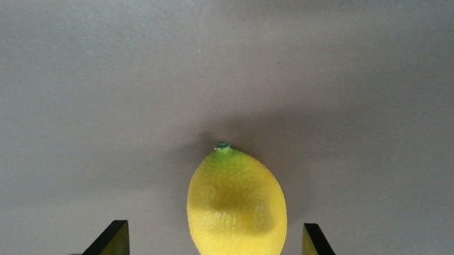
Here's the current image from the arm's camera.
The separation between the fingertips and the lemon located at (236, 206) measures 2 cm.
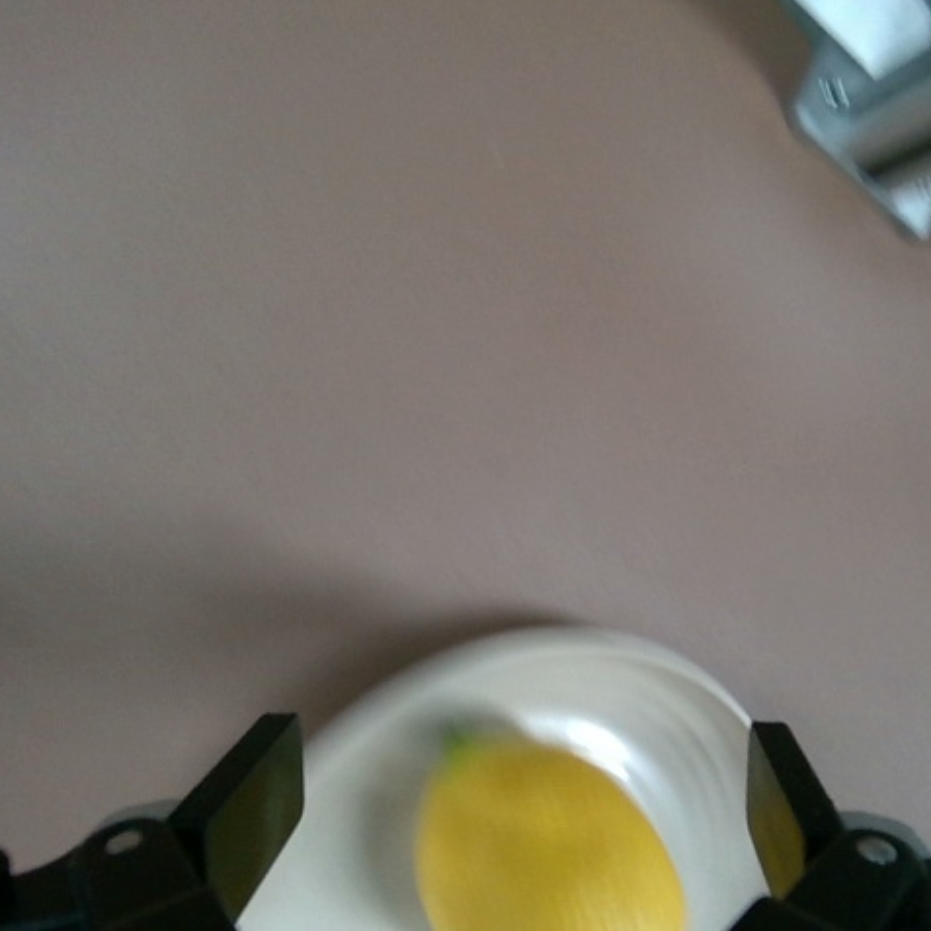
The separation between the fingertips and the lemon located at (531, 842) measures 4 cm.
